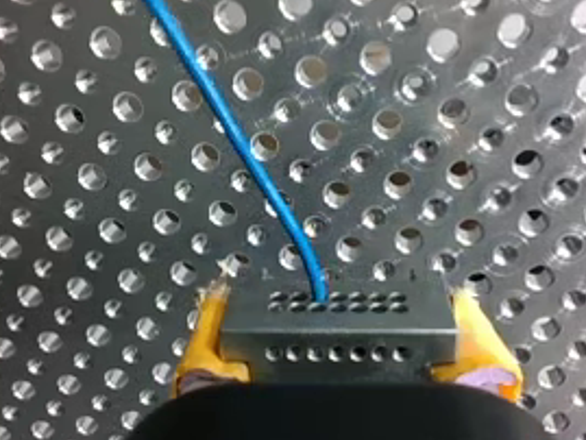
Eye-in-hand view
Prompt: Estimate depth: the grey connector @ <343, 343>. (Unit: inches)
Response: 4.5 in.

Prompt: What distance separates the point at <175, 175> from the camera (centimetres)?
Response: 21.9 cm.

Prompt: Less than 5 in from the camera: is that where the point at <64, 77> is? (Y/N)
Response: N.

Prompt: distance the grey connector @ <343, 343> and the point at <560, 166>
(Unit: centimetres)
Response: 11.8 cm.

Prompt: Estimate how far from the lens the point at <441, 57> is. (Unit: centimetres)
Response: 19.1 cm.

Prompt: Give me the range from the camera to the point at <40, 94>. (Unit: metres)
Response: 0.217 m.

